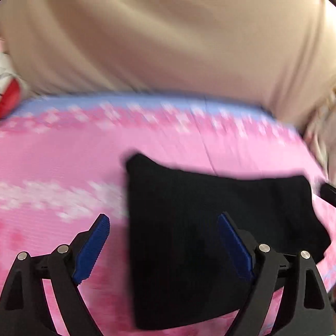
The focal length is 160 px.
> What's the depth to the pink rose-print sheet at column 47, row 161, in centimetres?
25.5 cm
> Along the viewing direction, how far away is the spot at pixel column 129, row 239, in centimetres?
17.9 cm
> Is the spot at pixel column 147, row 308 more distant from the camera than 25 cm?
no
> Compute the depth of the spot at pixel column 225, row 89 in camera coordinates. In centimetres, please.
46.5 cm
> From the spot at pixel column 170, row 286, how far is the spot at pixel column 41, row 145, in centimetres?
37.2 cm
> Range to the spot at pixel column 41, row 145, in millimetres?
281 mm
